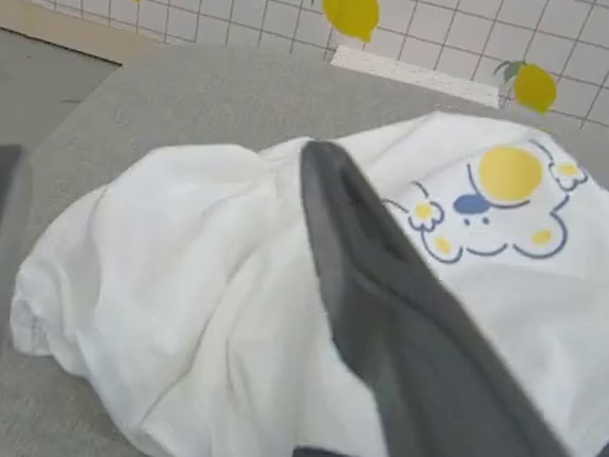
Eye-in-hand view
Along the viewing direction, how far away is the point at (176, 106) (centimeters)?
44.5
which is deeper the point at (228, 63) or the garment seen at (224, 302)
point at (228, 63)
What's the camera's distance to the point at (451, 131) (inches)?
12.7
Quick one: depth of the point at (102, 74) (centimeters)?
112.6
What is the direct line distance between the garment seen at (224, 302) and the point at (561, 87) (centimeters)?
86.9
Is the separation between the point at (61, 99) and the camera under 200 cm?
yes
